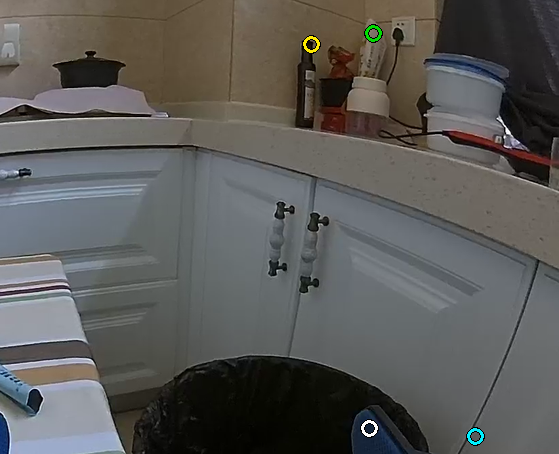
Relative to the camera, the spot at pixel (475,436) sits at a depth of 15.0 inches.
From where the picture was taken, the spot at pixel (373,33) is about 42.2 inches away.
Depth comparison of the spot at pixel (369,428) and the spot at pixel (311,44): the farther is the spot at pixel (311,44).
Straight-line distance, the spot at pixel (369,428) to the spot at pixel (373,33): 46.0 inches.
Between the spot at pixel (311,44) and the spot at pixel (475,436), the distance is 37.5 inches.
